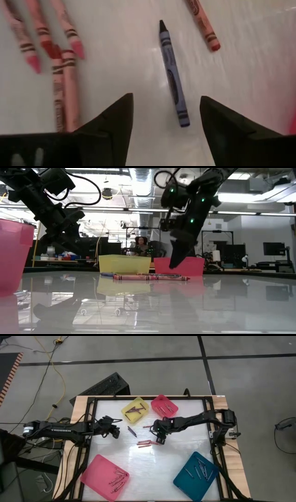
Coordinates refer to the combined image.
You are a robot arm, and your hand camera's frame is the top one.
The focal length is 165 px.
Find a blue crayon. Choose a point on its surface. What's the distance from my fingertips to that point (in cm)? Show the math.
Where the fingertips would meet: pixel (168, 103), depth ≈ 10.9 cm
Blue crayon: pixel (172, 74), depth ≈ 15.5 cm
Ahead = object depth − fingertip depth = 15.5 − 10.9 = 4.6 cm
Right of the fingertips ≈ 0.8 cm
Down from the fingertips ≈ -1.9 cm
Straight-line distance = √(ahead² + right² + down²) = √(4.6² + 0.8² + (-1.9)²) = 5.0 cm
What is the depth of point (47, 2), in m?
0.15
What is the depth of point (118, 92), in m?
0.15
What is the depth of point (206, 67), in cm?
16.4
